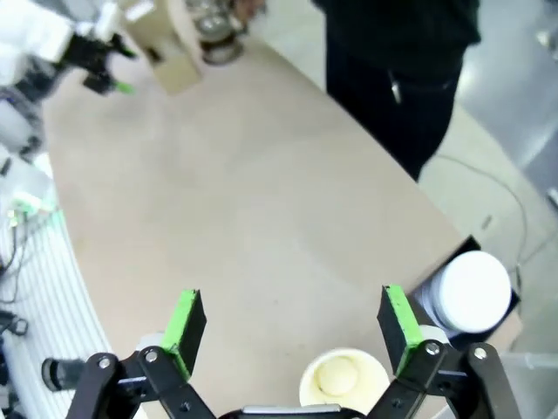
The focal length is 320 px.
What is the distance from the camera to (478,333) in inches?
12.15

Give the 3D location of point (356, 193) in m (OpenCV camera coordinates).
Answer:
(0.129, -0.038, 0.523)

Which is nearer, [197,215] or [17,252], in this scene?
[197,215]

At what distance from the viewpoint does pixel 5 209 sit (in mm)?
702

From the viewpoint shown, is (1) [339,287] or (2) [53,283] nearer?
(1) [339,287]

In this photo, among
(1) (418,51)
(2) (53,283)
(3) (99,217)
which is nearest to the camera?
(1) (418,51)

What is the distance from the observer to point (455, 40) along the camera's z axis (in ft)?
1.34

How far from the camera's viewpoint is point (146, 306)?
1.629ft

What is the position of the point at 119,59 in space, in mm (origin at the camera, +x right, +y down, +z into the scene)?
(-451, -439, 742)

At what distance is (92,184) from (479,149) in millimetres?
1805

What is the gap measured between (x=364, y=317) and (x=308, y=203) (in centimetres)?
20.4

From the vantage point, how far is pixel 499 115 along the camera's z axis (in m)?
1.59

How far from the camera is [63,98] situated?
729mm

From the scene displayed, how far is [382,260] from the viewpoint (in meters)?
0.48

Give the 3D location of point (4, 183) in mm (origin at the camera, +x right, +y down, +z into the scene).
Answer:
(-762, -89, 643)

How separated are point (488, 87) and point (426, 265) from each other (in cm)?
191.5

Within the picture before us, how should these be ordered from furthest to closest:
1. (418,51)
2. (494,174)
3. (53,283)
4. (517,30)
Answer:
1. (517,30)
2. (494,174)
3. (53,283)
4. (418,51)

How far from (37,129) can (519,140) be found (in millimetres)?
3570

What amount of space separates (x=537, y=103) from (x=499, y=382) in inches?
97.30

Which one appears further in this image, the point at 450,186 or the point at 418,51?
the point at 450,186

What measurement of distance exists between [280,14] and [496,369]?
2.43m

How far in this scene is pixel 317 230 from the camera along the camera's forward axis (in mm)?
508

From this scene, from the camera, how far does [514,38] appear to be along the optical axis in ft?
6.07
